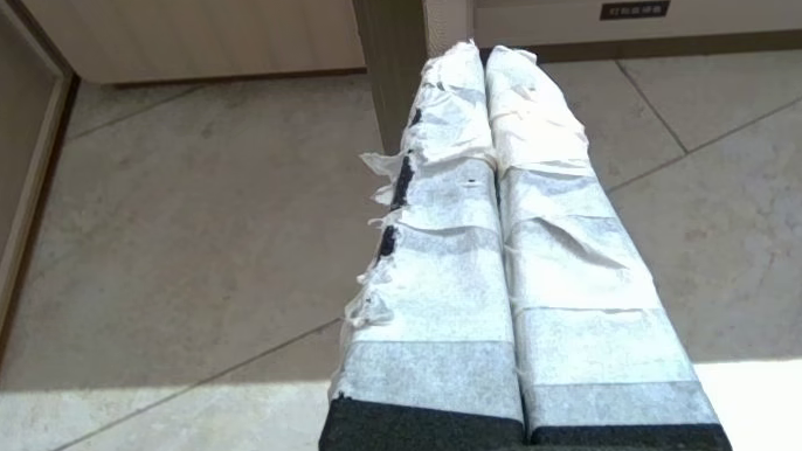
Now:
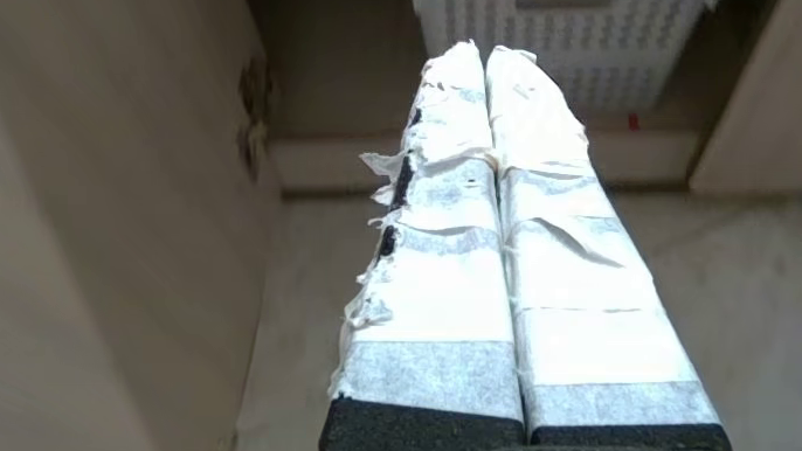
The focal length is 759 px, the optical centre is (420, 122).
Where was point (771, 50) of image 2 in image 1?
out of view
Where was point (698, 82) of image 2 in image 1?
out of view
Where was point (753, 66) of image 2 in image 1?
out of view
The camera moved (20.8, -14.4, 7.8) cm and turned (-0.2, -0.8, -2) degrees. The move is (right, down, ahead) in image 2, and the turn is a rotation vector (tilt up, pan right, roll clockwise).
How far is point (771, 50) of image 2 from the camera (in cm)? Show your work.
Same point in image 1: out of view, so can't triangulate
Depth ≈ 53.3 cm
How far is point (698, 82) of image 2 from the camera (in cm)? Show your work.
Same point in image 1: out of view, so can't triangulate
Depth ≈ 74.7 cm
